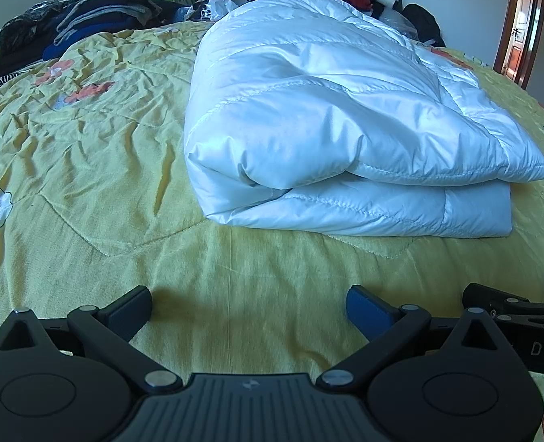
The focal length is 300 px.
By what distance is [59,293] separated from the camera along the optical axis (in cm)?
13.7

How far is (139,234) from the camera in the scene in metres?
0.172

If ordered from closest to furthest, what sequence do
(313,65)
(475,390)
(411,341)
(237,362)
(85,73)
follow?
1. (475,390)
2. (411,341)
3. (237,362)
4. (313,65)
5. (85,73)

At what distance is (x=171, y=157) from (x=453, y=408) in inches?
9.17

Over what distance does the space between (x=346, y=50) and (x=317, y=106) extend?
0.076 metres

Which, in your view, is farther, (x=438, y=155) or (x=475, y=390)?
(x=438, y=155)

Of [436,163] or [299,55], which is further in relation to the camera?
[299,55]

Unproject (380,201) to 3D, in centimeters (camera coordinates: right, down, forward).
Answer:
(6.1, -1.1, 16.2)

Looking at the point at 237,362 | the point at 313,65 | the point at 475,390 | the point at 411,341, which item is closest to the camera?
the point at 475,390

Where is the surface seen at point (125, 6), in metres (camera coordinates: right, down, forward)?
(-0.352, -0.533, 0.542)

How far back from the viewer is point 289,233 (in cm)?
17.9

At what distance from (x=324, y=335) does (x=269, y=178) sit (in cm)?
8.0

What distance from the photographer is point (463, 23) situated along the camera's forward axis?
147.5cm

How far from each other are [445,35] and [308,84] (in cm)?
229.5

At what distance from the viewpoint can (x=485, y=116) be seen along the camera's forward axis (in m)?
0.172

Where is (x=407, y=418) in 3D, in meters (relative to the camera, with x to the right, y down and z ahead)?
(0.027, 0.039, 0.046)

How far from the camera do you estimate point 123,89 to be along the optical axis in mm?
326

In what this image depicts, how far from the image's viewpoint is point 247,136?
0.130 metres

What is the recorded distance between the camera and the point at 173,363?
123mm

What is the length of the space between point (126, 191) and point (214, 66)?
0.105 m

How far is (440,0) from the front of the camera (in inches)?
56.80

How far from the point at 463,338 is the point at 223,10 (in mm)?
979
